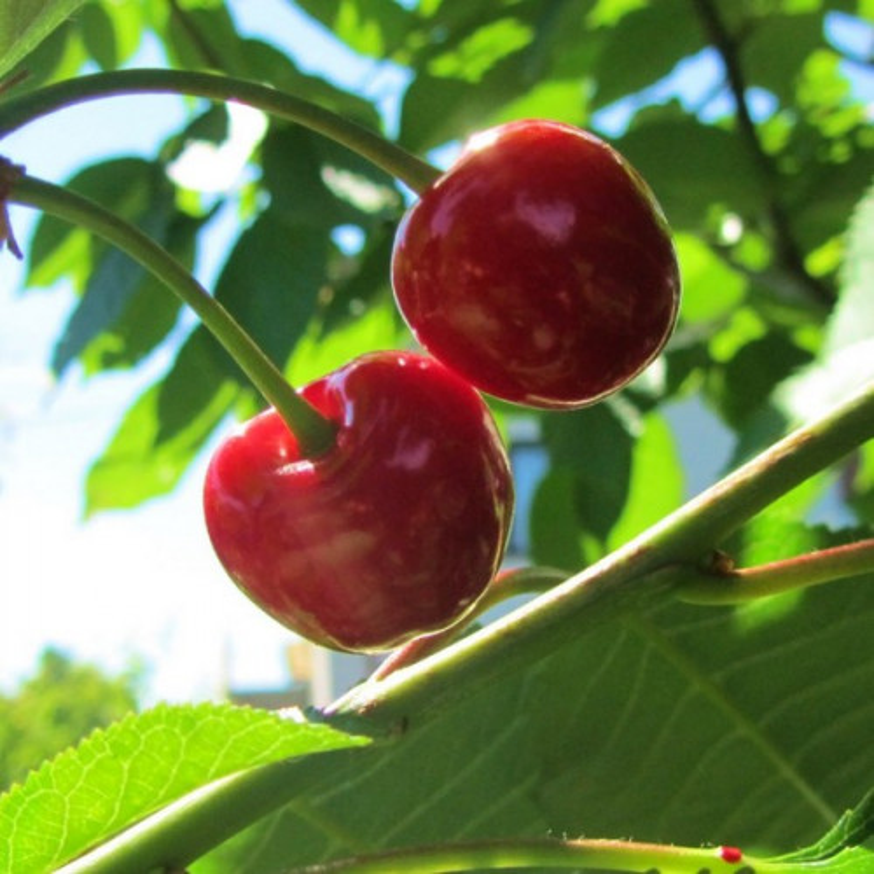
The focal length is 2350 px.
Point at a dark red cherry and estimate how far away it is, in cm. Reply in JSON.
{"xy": [539, 268], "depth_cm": 16.9}
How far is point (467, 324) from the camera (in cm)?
17.1
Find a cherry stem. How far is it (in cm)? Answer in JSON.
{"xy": [189, 294], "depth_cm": 15.9}
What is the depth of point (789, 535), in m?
0.20
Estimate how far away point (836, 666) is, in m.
0.20
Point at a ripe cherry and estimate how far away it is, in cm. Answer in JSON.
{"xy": [366, 506], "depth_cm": 17.0}
